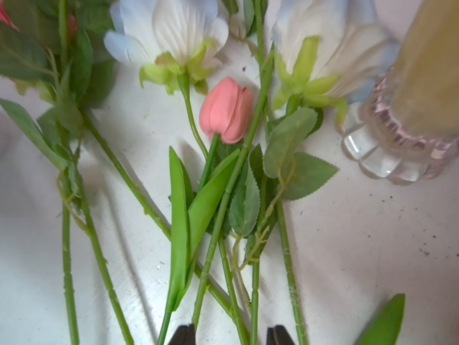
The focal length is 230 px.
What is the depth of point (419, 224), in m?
0.17
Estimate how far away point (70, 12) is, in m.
0.19
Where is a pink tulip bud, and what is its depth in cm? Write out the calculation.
Pixel: (226, 107)
Edge pixels: (205, 100), (249, 119)
Size in pixels = √((249 − 205)² + (119 − 100)²) = 48 px
Physical size ≈ 3.5 cm
Depth = focal length × physical size ÷ size in pixels = 230 × 3.5 ÷ 48 = 16.8 cm
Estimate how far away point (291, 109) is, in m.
0.17
